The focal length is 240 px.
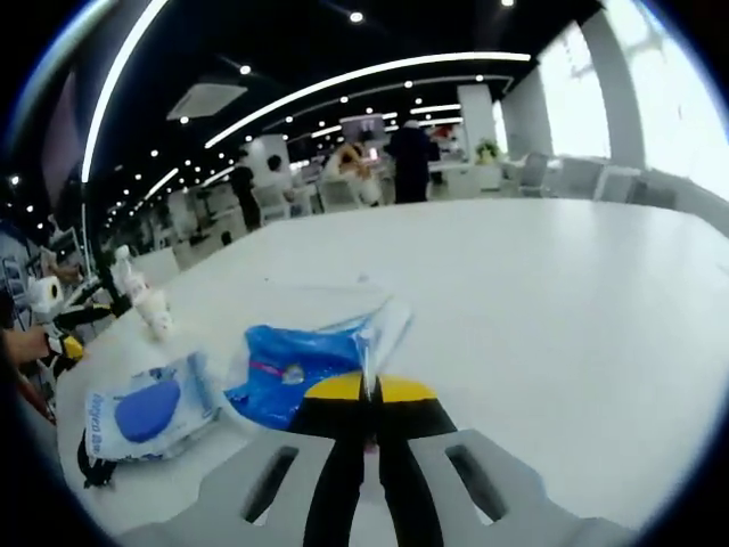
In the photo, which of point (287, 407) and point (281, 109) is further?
point (281, 109)

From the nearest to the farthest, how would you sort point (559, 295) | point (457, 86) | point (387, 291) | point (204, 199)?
point (559, 295) → point (387, 291) → point (457, 86) → point (204, 199)

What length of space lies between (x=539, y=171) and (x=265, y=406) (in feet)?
8.962

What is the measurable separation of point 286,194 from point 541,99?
4410 mm

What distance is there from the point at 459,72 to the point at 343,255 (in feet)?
16.944

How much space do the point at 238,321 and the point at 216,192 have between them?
18.362ft

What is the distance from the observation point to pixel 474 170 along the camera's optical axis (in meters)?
2.432

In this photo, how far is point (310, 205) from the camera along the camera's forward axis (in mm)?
3458

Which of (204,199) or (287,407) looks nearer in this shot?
(287,407)

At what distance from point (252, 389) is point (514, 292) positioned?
0.286 m

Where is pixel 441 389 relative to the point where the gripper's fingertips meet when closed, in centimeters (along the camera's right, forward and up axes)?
(4.5, 3.9, -3.8)

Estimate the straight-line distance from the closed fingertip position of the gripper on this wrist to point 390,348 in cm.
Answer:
9.5

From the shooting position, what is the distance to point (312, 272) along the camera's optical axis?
431 mm

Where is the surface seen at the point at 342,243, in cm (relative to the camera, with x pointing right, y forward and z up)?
(-6.2, 56.1, 6.1)

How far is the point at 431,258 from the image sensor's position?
39.4cm

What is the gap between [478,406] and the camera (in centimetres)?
14.3

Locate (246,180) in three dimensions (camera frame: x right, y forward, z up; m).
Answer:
(-1.770, 3.012, 1.286)

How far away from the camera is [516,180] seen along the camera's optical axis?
2.188 m

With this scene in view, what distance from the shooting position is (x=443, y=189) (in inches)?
106.23

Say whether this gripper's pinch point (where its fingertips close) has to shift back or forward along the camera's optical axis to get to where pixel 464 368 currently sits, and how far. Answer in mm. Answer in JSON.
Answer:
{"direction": "forward", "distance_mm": 52}

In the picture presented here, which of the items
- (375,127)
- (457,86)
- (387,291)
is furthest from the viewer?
(457,86)

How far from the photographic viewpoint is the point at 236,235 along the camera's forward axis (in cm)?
437.4

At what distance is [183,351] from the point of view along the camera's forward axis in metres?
0.259

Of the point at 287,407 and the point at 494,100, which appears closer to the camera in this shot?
the point at 287,407

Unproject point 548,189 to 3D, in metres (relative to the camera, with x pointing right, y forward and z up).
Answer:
(1.636, 1.672, 0.728)

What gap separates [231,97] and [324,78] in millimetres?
1561

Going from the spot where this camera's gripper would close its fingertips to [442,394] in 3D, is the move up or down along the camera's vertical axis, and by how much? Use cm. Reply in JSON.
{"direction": "down", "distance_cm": 4.1}
